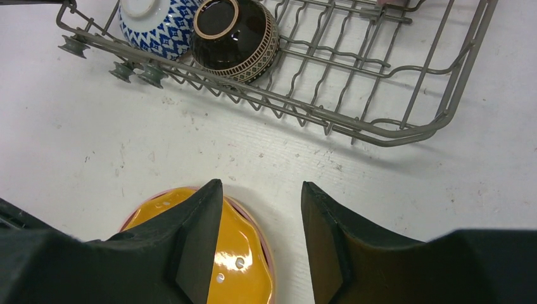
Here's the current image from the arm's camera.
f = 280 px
(1) Can you tell if the dark bowl located at (235, 35) is to the right of your hand? (Y/N)
Solution: N.
(2) With the gripper held still, toward which side of the image should the blue-white bowl located at (155, 20) be moved to come in line with it?
Solution: Right.
(3) Say the robot moves its gripper 10 centimeters forward in the direction it's pointing. Would the fingertips end up past where they'd be level with the blue-white bowl located at (155, 20)? (Y/N)
Solution: N.
